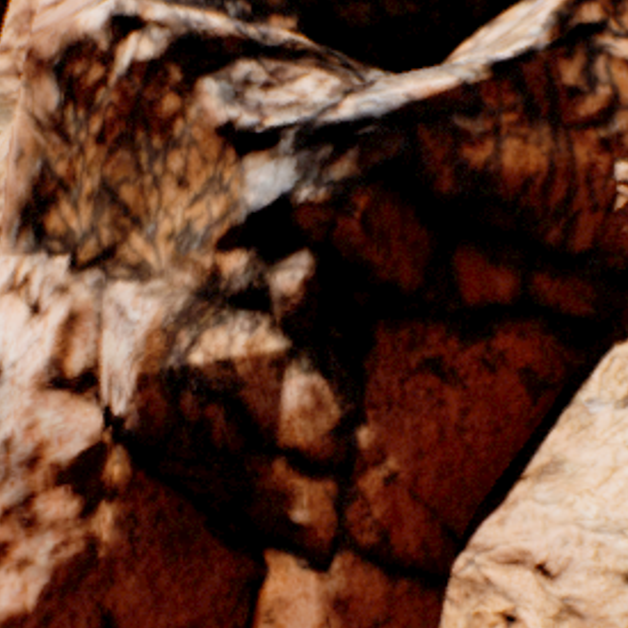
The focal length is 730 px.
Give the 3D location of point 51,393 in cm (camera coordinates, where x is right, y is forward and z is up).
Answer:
(-308, 820, -95)

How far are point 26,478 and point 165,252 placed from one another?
3.04 meters

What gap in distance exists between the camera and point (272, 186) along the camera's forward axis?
26.3ft

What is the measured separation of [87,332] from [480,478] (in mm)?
4864

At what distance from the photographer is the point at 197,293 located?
27.1 ft

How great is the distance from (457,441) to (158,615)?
3.93 meters

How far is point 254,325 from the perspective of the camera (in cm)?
793

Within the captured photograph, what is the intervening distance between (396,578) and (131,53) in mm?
6729

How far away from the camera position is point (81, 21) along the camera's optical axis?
9164 millimetres

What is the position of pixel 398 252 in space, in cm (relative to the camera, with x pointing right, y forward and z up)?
(86, 804, 61)

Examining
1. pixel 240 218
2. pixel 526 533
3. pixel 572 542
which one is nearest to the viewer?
pixel 572 542

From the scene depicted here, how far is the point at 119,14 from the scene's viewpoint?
8.86m

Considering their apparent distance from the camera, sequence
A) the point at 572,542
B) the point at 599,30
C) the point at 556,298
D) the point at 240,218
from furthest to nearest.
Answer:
the point at 599,30 → the point at 556,298 → the point at 240,218 → the point at 572,542

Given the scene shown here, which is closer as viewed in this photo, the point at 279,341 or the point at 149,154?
the point at 279,341

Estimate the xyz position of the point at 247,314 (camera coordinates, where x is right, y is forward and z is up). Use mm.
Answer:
(-754, 7993, -33)

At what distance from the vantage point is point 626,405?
8159 mm

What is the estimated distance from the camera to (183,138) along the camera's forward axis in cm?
843

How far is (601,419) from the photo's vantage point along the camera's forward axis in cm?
818

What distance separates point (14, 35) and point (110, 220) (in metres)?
15.4

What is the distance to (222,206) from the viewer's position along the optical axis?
27.0 feet

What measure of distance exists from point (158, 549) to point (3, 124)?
15.7 metres

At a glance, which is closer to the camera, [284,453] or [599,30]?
[284,453]

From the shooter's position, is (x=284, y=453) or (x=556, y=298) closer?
(x=284, y=453)
